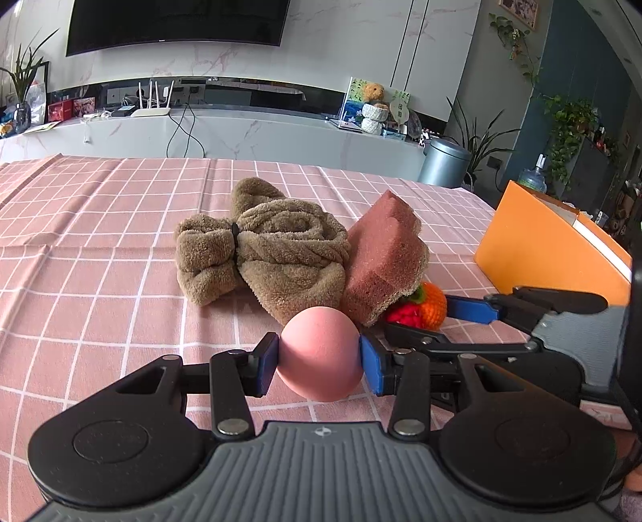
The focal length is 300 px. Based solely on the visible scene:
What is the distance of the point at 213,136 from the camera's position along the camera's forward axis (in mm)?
1250

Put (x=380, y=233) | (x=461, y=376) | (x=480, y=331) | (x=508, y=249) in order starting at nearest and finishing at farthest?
(x=461, y=376), (x=380, y=233), (x=480, y=331), (x=508, y=249)

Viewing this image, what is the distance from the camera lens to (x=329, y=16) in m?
1.17

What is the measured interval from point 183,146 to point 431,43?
153.8 centimetres

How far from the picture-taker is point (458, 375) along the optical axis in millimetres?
87

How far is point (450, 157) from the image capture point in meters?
1.38

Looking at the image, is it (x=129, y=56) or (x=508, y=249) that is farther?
(x=129, y=56)

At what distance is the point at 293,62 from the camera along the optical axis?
1314mm

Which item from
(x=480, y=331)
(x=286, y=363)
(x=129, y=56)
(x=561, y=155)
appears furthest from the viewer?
(x=561, y=155)

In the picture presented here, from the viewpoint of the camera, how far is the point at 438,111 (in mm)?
1648

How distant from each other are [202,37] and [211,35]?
0.04m

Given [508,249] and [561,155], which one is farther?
[561,155]

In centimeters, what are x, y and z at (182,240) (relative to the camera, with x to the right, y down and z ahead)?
(-9.2, -1.8, 18.1)

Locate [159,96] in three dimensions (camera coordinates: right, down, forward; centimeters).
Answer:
(-83.8, -88.8, 118.9)

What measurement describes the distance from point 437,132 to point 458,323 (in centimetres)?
187.4

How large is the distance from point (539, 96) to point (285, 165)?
8.040ft

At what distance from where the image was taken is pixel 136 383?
6.9 centimetres

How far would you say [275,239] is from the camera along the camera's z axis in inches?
7.72

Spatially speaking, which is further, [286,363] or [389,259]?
[389,259]

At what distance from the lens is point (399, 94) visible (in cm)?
151.9

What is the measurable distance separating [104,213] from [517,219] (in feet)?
1.52

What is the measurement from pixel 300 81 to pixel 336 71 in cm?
20.8

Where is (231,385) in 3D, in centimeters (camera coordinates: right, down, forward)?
(-2.5, 3.3, 7.7)
